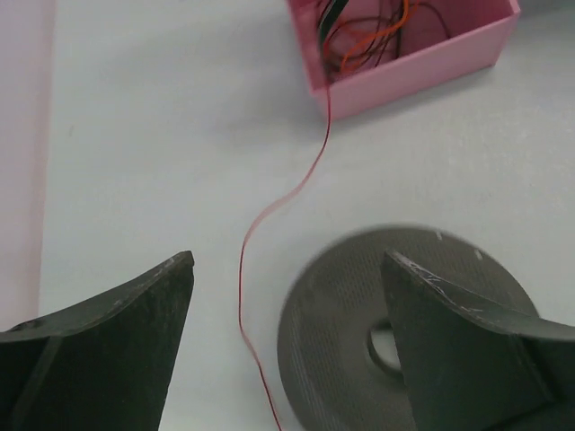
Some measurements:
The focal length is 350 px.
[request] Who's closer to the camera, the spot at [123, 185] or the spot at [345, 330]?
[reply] the spot at [345, 330]
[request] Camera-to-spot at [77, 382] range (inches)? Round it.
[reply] 3 inches
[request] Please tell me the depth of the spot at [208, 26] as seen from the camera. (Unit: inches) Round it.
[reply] 18 inches
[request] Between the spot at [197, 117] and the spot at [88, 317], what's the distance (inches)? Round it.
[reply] 15 inches
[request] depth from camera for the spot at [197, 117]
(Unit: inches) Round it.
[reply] 17 inches
